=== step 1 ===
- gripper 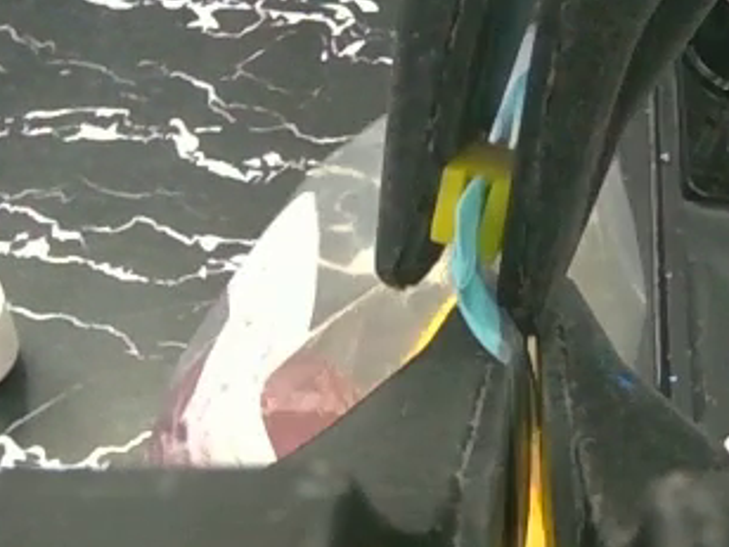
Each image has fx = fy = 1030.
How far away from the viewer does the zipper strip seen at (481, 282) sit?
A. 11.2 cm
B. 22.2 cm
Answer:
A
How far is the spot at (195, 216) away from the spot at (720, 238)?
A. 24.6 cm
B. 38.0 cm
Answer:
A
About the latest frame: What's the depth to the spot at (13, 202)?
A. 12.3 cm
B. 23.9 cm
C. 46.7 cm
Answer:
C
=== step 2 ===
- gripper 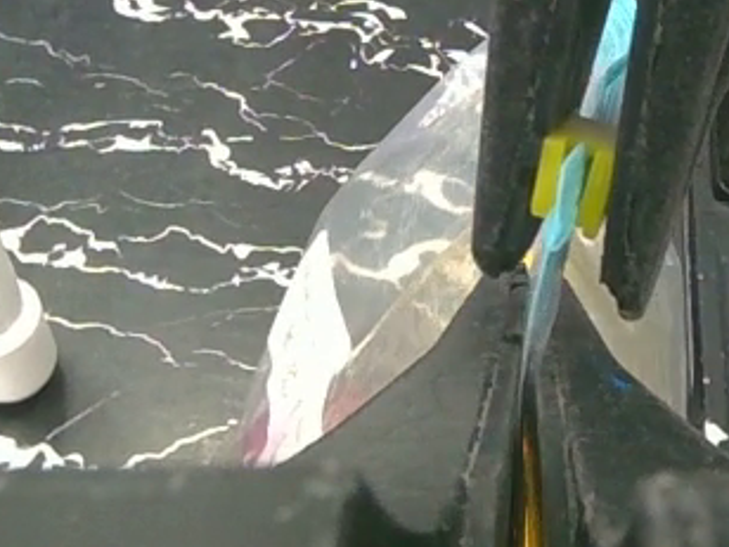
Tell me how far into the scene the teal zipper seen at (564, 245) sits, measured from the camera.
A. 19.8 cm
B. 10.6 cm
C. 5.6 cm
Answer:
B
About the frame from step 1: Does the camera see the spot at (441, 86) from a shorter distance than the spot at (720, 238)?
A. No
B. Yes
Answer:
B
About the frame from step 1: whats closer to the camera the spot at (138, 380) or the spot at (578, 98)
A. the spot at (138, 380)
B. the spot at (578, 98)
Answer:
B
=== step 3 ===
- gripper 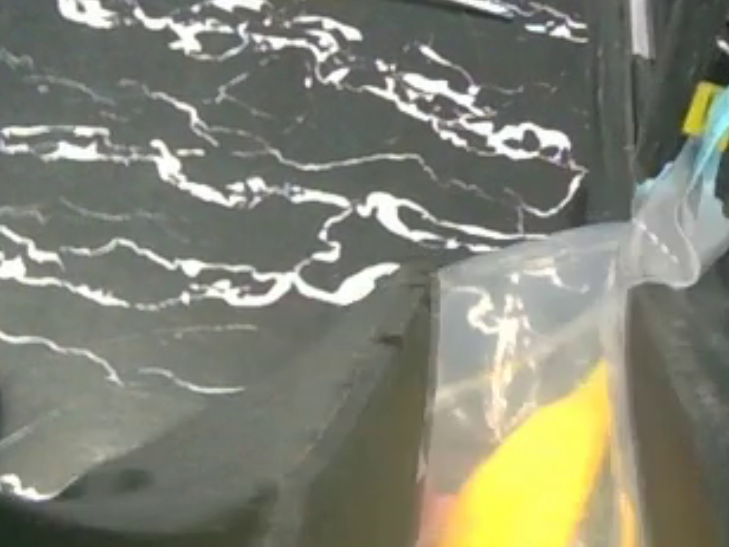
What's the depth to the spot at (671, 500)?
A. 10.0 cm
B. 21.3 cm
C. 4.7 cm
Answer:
A
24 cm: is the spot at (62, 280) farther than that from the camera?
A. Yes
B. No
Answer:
A
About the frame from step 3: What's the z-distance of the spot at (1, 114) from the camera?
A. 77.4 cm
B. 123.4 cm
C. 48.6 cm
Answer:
C
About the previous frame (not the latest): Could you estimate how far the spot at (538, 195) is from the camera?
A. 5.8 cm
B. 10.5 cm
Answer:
B
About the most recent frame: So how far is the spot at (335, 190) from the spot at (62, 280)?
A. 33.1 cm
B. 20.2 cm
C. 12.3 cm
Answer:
C
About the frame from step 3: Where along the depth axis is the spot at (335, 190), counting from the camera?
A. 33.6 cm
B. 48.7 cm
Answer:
B
